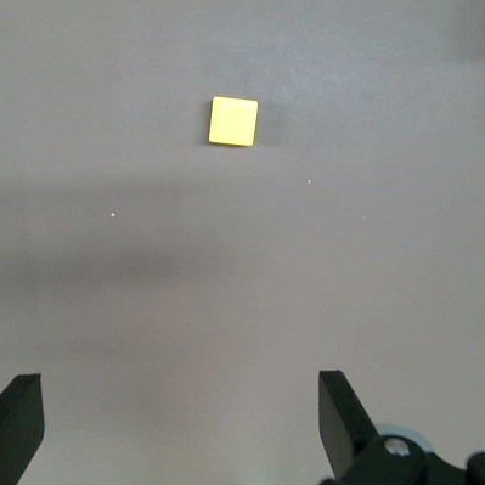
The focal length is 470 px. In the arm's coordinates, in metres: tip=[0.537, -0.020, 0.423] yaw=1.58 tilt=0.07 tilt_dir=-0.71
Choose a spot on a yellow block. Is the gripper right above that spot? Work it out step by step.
Yellow block: pixel (235, 116)
Spot straight below the gripper: (216, 199)
Offset right in the image ≈ 0.023 m
Offset up in the image ≈ 0.100 m
Image right, in the arm's axes = (cos(yaw), sin(yaw)) = (cos(1.58), sin(1.58)) = (-0.009, 1.000)
Image up, in the arm's axes = (-sin(yaw), cos(yaw)) = (-1.000, -0.009)
Move = offset right * image right + offset up * image up = 0.023 * (-0.009, 1.000) + 0.100 * (-1.000, -0.009) = (-0.100, 0.022) m
Target = tip + move = (0.537, -0.020) + (-0.100, 0.022) = (0.437, 0.002) m
Length of the move = sqrt((-0.100)^2 + 0.022^2) = 0.102 m
Lined up (within 0.02 m)? 0.102 >= 0.02, so no
